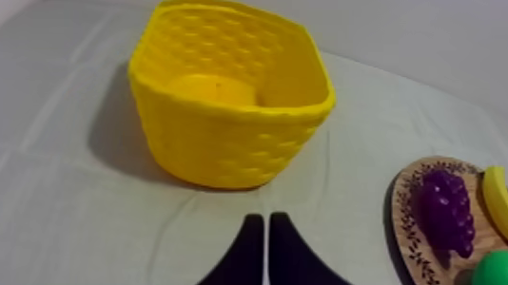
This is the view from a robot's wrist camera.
Tell me how wide the basket is. A rough figure will do. -> Approximately 7 in.
Tell me the distance between the banana at <502, 207> and the basket at <231, 87>. A rough figure will do. -> Approximately 17 in.
